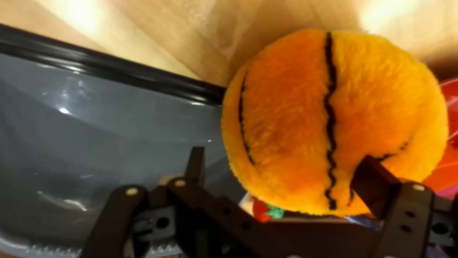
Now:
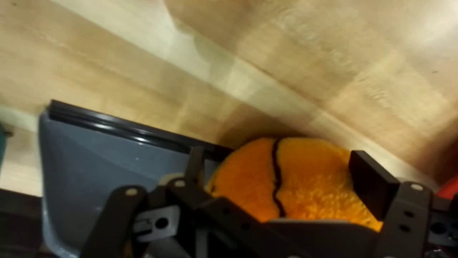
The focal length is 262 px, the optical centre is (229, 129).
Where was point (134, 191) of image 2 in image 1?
on the gripper
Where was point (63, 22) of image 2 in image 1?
[17, 10]
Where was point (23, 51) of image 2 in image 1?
out of view
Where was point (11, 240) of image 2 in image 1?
out of view
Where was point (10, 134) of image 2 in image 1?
out of view
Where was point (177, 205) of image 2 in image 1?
on the gripper
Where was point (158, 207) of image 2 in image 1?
on the gripper
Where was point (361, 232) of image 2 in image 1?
on the gripper
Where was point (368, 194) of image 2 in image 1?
on the gripper
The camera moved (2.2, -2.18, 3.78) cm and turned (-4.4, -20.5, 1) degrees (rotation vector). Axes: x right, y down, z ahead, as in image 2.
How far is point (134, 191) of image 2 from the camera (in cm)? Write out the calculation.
In image 1: it moves with the camera, so can't triangulate
Depth ≈ 10.5 cm
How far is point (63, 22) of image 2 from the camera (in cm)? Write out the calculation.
In image 1: (17, 10)
Lens distortion: small
Without the rotation = (17, 10) rotated by (4.4, 20.5, -1) degrees = (136, 12)
Disparity in x = 136 - 63 = 73 px
Pixels from centre = 136 - 229 = -93 px
Depth = (focal length * move right - pixels from centre * move ahead) / disparity = (262 * 2.2 - (-93) * 3.78) / 73 = (576.4 - (-351.54)) / 73 = 927.94 / 73 = 12.7 cm
